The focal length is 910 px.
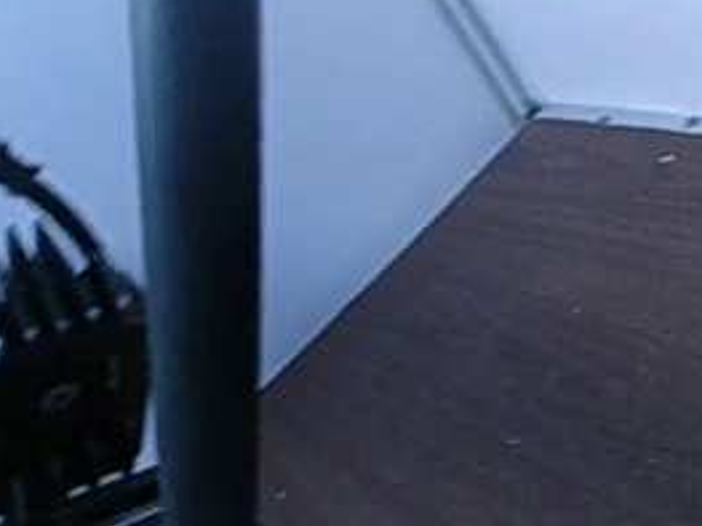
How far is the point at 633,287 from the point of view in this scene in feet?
1.950

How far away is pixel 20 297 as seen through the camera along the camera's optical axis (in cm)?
12.8

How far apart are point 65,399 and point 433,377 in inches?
20.64

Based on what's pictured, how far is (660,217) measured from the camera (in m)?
0.632

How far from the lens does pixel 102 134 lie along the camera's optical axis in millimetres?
728

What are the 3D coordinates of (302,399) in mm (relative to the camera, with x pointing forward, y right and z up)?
(726, -38, -110)

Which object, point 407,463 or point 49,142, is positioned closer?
point 407,463

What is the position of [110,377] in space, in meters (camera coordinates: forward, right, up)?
(0.142, -0.039, -0.019)

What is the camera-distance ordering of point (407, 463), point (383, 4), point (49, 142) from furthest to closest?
point (383, 4), point (49, 142), point (407, 463)

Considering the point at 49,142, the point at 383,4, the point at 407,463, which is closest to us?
the point at 407,463

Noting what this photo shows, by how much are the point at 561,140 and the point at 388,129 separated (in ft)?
0.546

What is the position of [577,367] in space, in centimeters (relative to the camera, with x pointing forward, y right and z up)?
(56.9, 14.6, -6.6)

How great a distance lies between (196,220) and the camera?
0.077 metres

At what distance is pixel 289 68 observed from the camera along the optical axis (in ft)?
2.620

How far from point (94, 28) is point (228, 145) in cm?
69.1

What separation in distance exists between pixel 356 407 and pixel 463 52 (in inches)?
15.45

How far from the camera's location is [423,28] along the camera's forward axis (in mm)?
858

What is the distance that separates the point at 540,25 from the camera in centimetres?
80.2

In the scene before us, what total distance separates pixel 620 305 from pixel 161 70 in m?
0.558

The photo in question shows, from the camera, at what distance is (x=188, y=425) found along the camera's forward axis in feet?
0.287

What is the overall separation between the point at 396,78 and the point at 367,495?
41.9 centimetres
